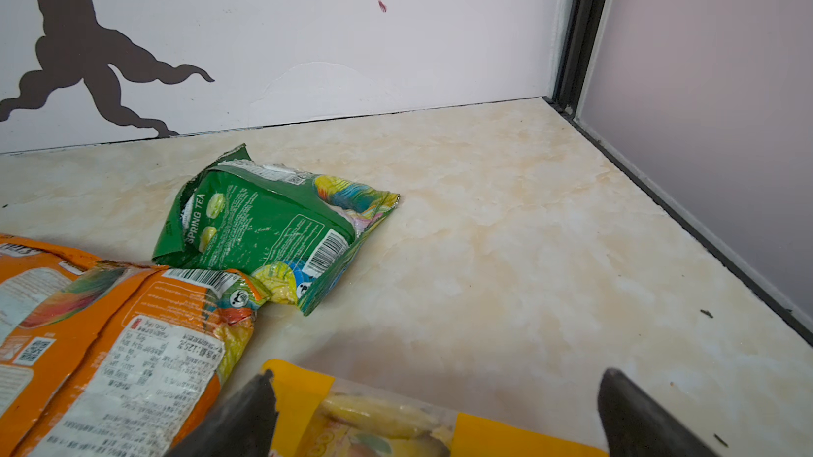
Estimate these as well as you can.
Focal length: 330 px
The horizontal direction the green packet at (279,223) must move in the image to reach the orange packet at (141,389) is left.
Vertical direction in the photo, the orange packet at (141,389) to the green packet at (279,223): up.
